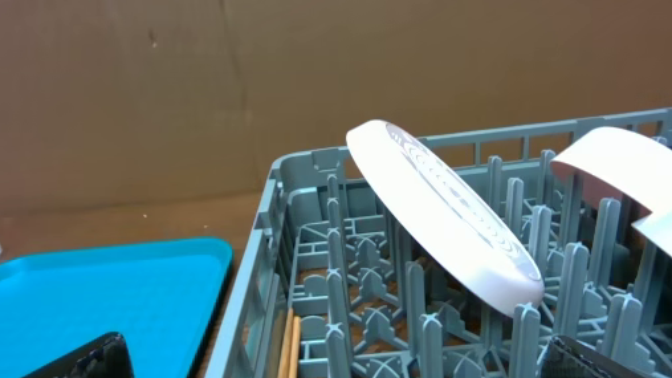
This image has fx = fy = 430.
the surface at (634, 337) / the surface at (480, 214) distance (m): 0.11
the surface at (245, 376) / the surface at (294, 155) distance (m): 0.26
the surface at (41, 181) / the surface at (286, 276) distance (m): 0.48
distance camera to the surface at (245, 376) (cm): 24
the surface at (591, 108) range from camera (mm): 577
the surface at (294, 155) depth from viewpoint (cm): 46
